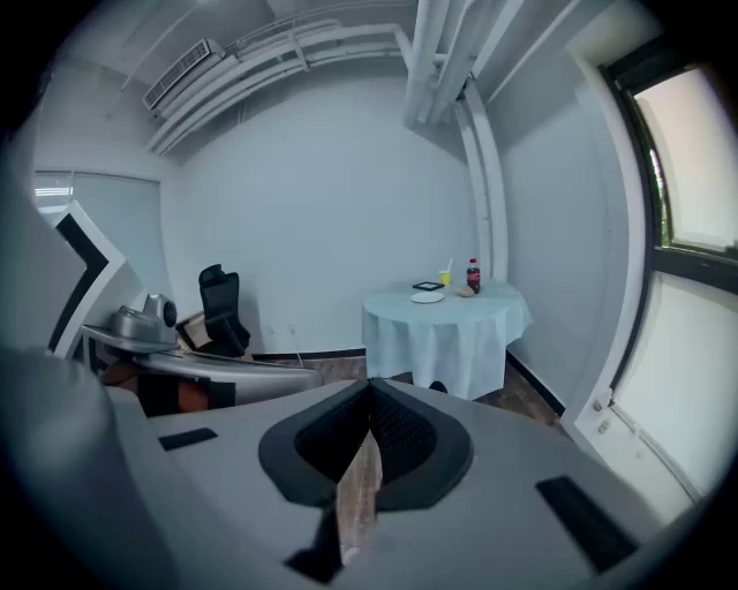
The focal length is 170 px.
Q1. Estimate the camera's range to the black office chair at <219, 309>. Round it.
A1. ~1.2m

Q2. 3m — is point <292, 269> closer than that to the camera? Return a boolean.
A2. true

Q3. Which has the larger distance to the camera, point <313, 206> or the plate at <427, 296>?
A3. point <313, 206>

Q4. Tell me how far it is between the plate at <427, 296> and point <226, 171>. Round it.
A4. ~2.2m

